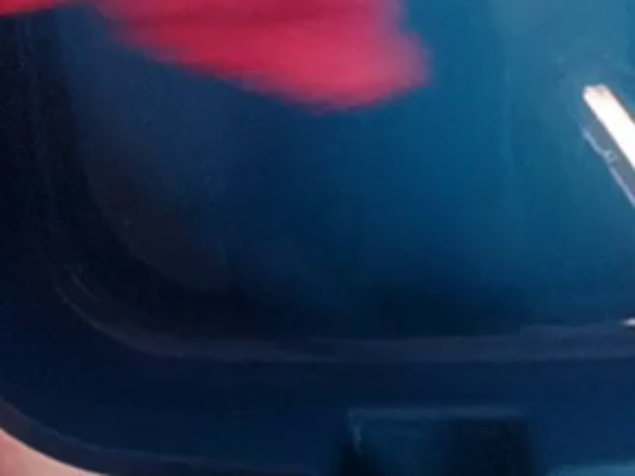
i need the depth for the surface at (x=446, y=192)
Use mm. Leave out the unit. 88
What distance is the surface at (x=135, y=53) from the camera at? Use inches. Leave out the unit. 3.6
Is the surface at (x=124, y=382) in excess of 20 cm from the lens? No
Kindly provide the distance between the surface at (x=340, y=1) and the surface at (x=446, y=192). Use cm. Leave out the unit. 2.6
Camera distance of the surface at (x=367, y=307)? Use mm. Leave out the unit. 89
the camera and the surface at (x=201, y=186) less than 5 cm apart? No
